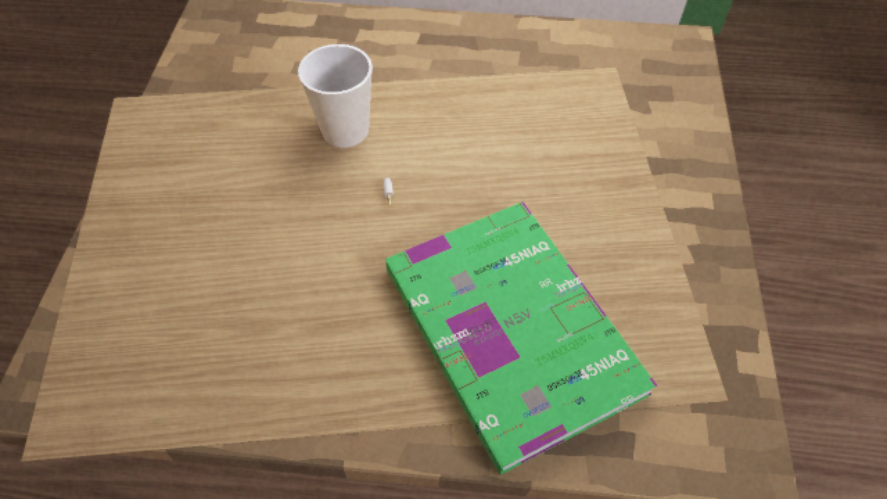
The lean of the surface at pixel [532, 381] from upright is 90°.
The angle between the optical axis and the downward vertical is 34°.
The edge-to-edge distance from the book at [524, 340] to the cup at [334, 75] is 17 centimetres.
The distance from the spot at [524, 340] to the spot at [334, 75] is 38 centimetres.
